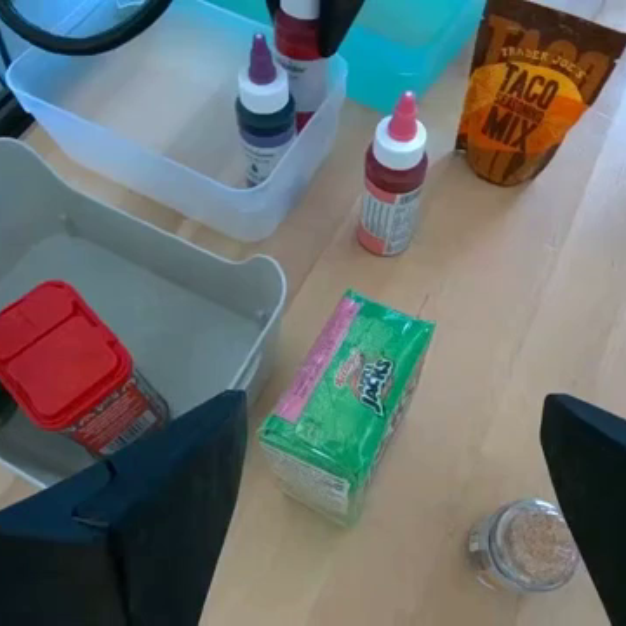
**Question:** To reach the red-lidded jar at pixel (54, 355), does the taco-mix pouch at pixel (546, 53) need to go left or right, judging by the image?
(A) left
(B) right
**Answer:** (A)

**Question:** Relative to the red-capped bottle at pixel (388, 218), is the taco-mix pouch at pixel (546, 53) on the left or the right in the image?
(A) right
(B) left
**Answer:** (A)

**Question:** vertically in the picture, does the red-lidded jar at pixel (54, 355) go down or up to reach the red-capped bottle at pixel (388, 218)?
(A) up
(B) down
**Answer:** (A)

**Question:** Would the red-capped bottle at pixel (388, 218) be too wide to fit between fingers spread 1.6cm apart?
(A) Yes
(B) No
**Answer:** (A)

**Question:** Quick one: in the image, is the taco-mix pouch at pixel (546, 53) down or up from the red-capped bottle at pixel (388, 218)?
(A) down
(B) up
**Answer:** (B)

